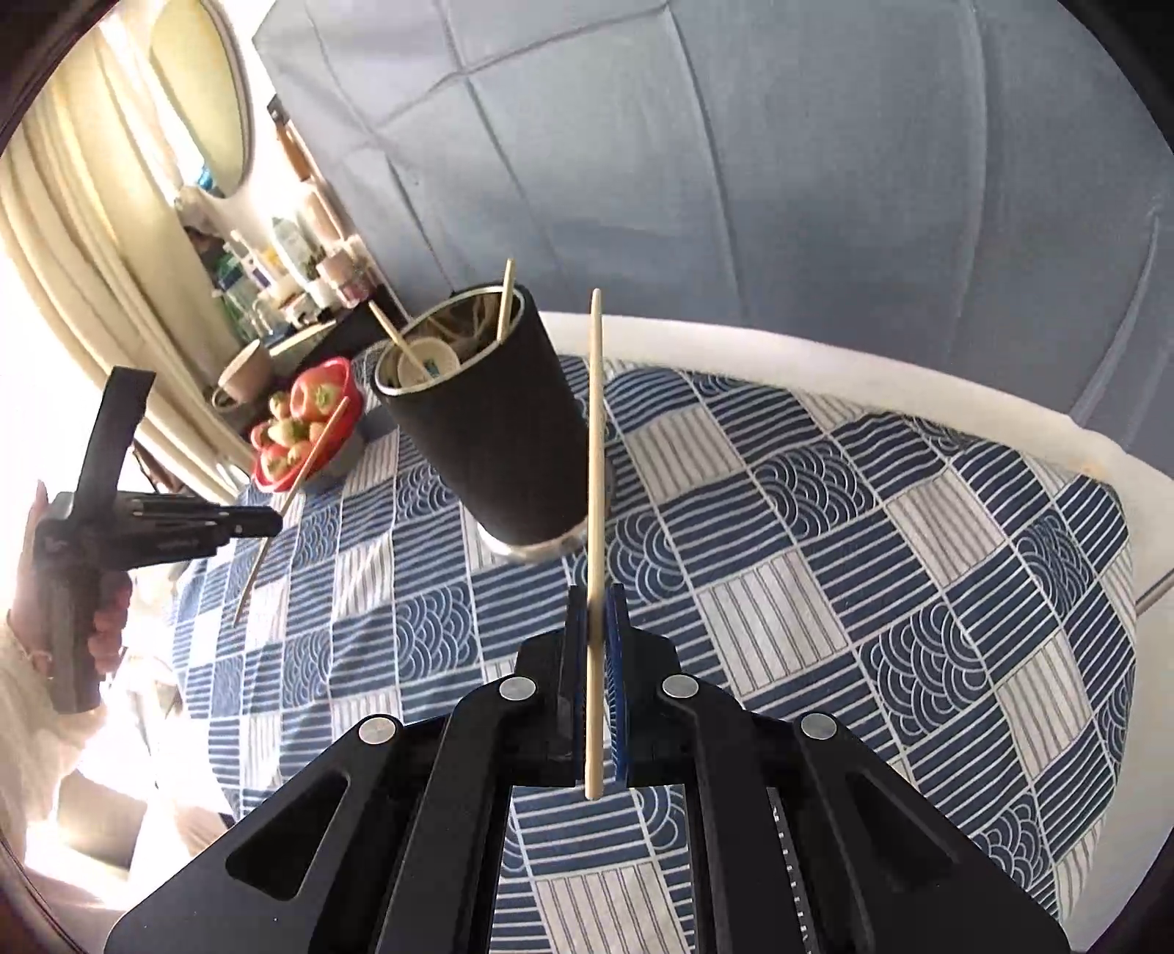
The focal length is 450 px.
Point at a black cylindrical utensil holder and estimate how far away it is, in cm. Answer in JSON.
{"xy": [499, 428], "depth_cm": 23.8}
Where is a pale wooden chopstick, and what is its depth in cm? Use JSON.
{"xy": [393, 332], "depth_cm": 25.8}
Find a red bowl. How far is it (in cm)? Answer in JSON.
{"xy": [352, 412], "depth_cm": 43.0}
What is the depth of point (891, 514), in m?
0.25
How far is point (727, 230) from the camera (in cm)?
31.2
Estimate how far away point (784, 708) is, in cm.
21.1
